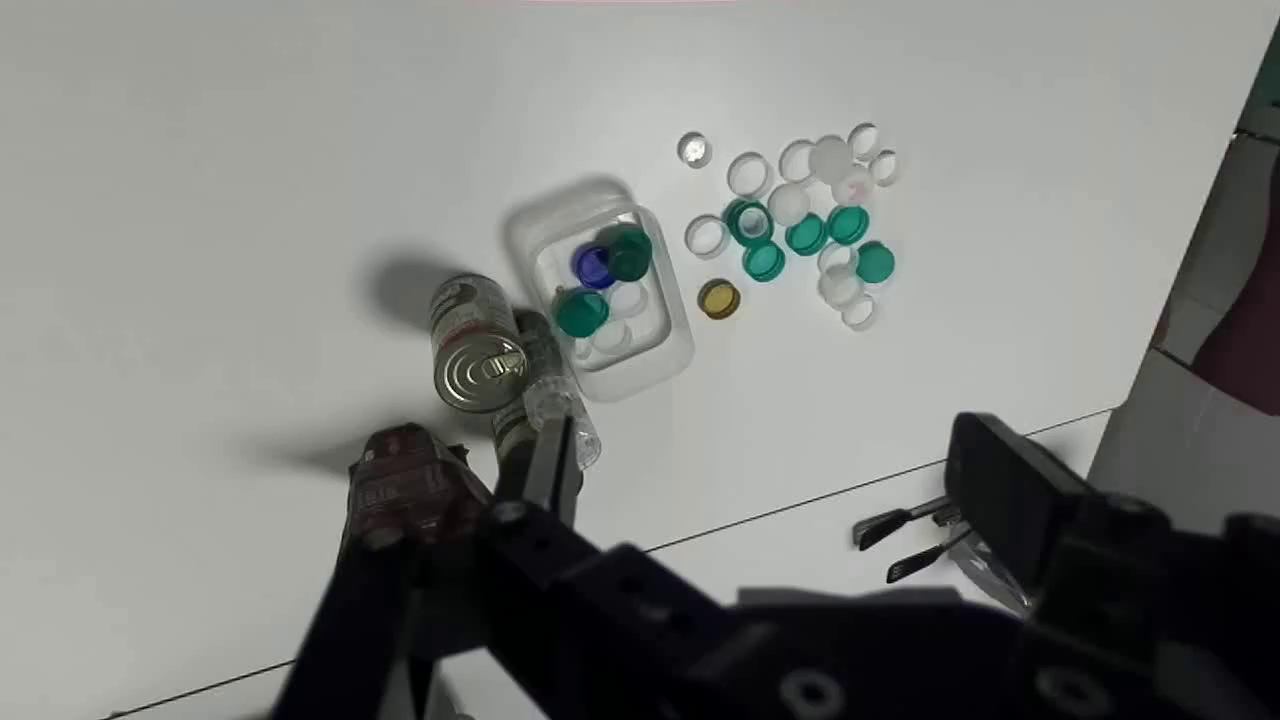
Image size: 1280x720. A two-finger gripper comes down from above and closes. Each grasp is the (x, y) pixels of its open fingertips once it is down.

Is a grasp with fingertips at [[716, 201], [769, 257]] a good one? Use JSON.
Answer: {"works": true}

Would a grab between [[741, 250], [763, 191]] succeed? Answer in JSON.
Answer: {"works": true}

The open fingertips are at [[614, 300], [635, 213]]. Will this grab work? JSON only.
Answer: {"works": true}

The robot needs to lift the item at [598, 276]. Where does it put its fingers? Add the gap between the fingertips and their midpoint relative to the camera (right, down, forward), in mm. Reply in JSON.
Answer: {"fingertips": [[592, 225], [637, 285]], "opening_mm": 77, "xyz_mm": [-13, -93, 624]}

